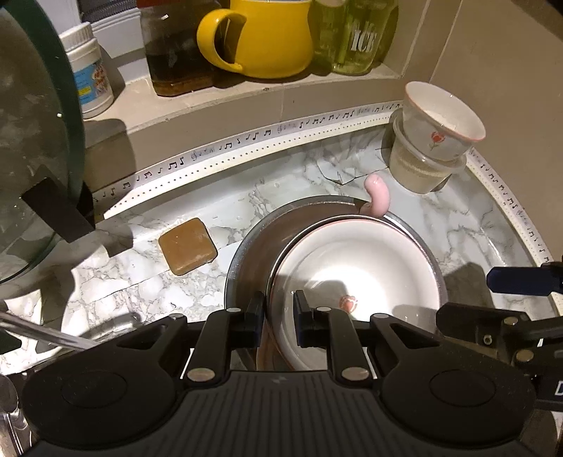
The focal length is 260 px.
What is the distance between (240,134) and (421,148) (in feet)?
0.666

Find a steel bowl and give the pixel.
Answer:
(246,260)

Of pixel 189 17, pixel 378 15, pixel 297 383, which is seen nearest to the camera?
pixel 297 383

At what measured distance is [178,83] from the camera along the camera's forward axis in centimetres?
19.6

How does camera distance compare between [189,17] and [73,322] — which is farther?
[73,322]

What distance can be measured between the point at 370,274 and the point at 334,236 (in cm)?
3.8

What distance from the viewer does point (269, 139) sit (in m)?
0.270

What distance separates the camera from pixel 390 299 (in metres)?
0.163

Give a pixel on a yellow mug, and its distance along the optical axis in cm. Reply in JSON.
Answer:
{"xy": [260, 35], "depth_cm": 17.9}

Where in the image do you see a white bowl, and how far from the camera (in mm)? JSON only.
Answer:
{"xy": [355, 267], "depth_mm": 167}

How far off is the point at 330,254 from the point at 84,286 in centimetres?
25.0

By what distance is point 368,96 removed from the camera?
287mm

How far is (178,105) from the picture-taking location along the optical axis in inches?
7.84

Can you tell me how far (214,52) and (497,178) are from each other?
14.82 inches

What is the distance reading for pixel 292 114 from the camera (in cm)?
26.1

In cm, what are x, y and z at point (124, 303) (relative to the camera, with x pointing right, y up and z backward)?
(-15.0, -7.0, -22.2)

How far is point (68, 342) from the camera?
115mm

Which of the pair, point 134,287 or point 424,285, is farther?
point 134,287

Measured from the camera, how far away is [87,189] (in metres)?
0.190

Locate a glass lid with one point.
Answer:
[32,148]

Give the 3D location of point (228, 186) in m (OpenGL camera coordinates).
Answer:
(-0.053, 0.049, -0.280)

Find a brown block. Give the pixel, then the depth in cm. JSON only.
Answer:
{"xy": [187, 250], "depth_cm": 24.5}
